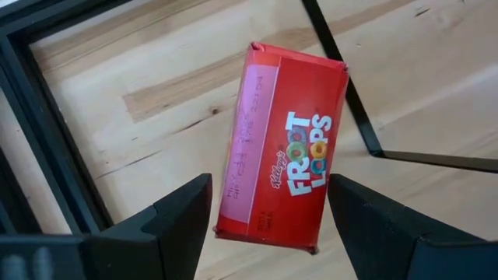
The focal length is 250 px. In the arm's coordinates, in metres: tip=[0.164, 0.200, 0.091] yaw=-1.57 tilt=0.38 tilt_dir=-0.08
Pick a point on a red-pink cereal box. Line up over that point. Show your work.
Red-pink cereal box: at (278, 184)
Where the gripper would land: (273, 185)
Error right in the picture ≈ -0.002 m
Error up in the picture ≈ 0.003 m
Picture right, in the arm's axes = (cos(yaw), sin(yaw)) = (cos(-1.57), sin(-1.57)) = (0.001, -1.000)
Picture up, in the arm's axes = (-sin(yaw), cos(yaw)) = (1.000, 0.001)
Move = error right × picture right + error up × picture up = -0.002 × (0.001, -1.000) + 0.003 × (1.000, 0.001) = (0.003, 0.002) m
New position = tip + move = (0.164, 0.200) + (0.003, 0.002) = (0.167, 0.202) m
Distance to move = √(0.003² + 0.002²) = 0.004 m
Already lined up (within 0.02 m)? 0.004 < 0.02, so yes
